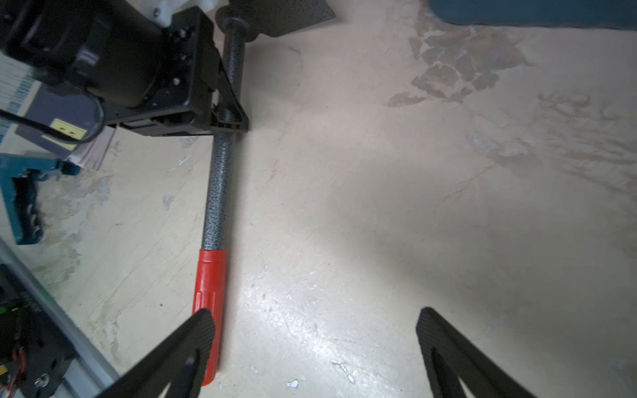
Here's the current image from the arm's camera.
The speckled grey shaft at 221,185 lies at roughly 8.9 in from the camera.
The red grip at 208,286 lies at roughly 8.4 in from the camera.
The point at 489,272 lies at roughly 7.0 in from the camera.
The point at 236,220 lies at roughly 9.5 in from the camera.
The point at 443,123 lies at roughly 8.0 in from the camera.
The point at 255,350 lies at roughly 8.4 in from the camera.
